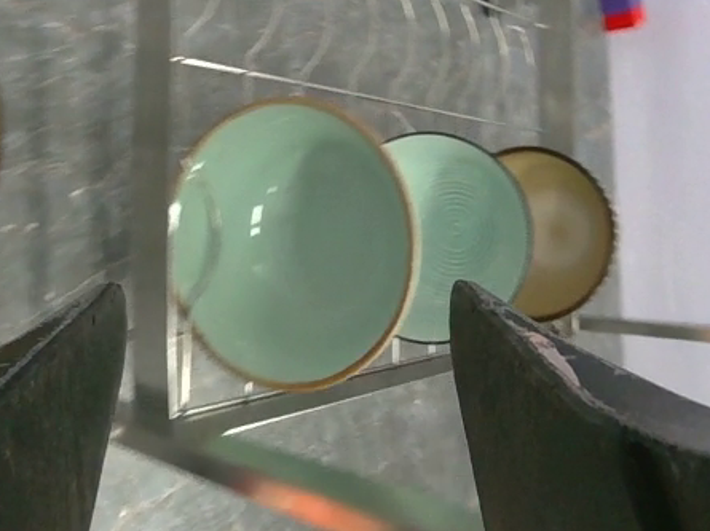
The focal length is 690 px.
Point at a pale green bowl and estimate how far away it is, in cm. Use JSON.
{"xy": [294, 243], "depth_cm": 31.0}
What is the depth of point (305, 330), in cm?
29.3
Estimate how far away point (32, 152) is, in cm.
30.9
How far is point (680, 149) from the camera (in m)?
0.75
